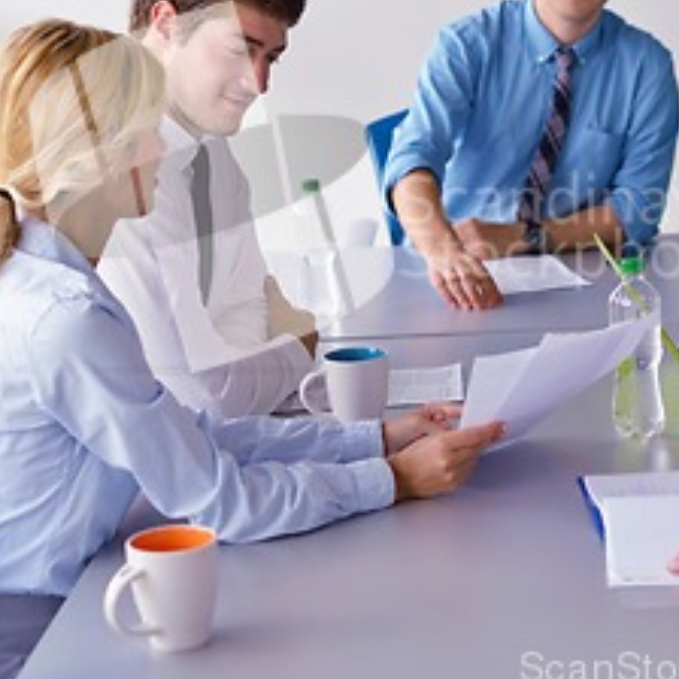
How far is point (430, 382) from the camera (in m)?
2.575
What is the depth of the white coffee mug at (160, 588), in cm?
165.4
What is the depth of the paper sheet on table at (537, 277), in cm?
319.8
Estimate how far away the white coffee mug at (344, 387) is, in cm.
239.1
